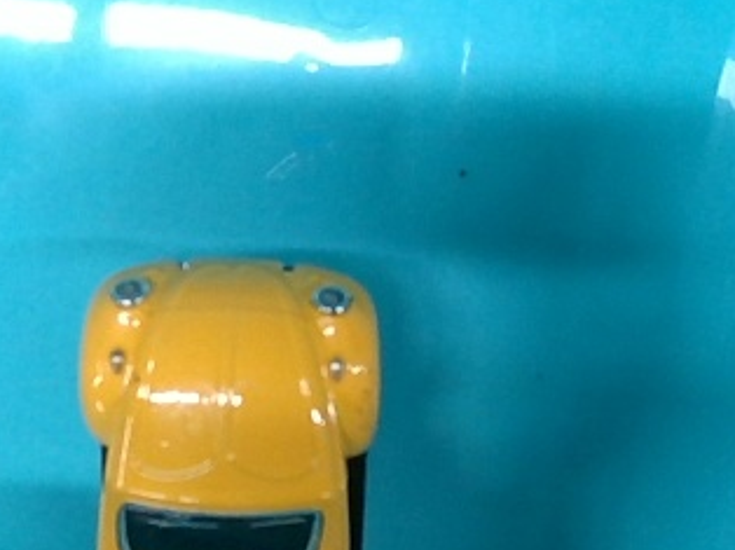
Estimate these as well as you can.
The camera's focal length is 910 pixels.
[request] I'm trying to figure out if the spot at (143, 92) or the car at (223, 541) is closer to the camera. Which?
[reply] The car at (223, 541) is in front.
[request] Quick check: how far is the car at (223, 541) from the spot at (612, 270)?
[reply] Best guess: 110 mm.
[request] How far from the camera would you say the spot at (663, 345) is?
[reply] Depth: 204 mm.
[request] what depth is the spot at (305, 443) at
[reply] The spot at (305, 443) sits about 133 mm away.
